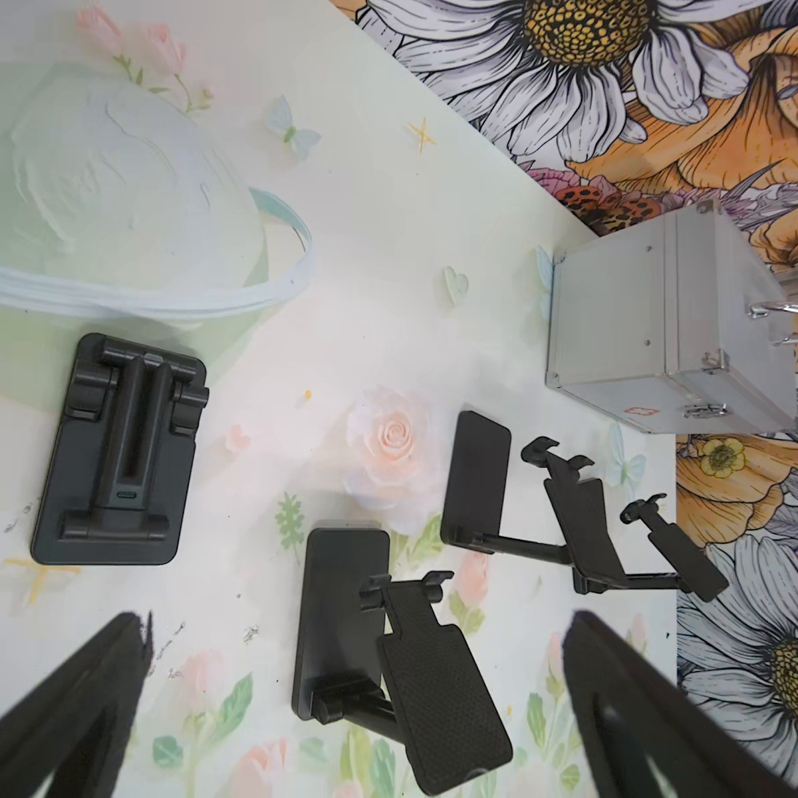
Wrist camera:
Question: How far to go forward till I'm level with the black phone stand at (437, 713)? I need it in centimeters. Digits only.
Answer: 7.5

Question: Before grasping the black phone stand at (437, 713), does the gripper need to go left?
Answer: no

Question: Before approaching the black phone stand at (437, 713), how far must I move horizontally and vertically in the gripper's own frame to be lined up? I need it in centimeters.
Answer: right 4.1; down 16.1

